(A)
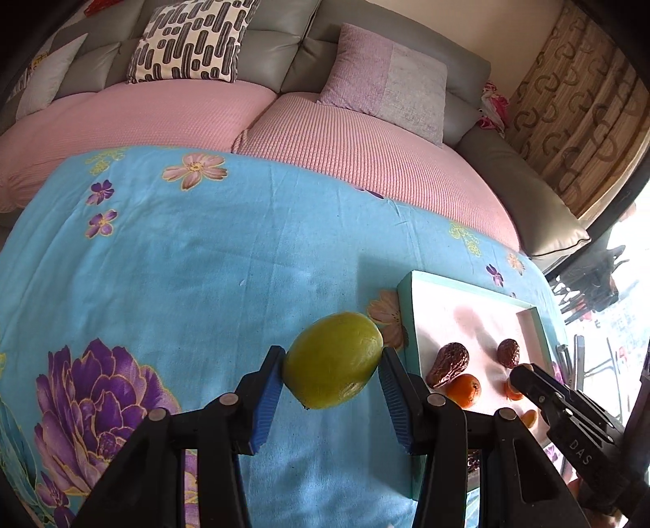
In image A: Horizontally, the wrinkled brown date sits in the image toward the right.
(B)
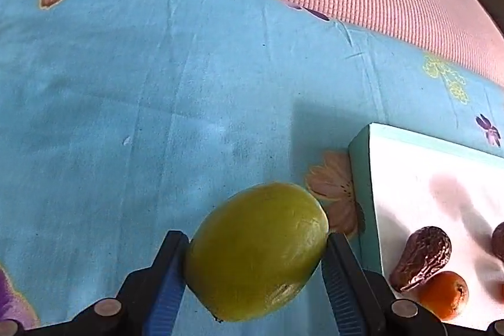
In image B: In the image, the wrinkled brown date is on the right.
